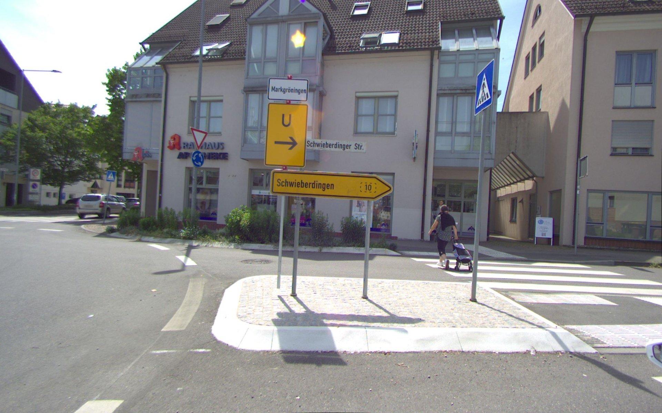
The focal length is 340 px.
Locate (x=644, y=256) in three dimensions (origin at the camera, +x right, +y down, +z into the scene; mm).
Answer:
(9117, 1330, 9945)

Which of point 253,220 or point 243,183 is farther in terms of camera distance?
point 243,183

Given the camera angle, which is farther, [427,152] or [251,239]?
[427,152]

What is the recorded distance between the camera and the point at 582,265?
8.84m

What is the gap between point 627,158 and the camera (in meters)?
13.7

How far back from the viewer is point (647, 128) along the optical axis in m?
13.6

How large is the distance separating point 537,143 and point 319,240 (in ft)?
41.2

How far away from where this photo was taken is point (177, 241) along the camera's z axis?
37.8 feet

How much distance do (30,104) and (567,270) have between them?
139 feet

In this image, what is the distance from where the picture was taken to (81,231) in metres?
13.8

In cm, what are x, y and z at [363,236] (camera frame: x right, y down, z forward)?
(121, 106, 1366)

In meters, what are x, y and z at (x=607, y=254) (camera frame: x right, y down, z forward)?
(8.19, 1.32, 10.14)

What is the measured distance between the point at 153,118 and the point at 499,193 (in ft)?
73.4

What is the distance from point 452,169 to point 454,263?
8.15 m

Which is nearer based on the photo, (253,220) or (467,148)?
(253,220)

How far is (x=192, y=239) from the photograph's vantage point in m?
11.5

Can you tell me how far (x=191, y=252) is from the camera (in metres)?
9.19

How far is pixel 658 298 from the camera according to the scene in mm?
5493

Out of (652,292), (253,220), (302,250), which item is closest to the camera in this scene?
(652,292)

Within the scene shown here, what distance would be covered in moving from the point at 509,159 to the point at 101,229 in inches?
782

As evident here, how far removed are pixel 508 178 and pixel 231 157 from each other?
16300 millimetres

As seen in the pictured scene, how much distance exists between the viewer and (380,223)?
14627 millimetres

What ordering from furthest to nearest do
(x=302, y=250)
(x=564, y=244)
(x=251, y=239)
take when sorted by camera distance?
(x=564, y=244), (x=251, y=239), (x=302, y=250)
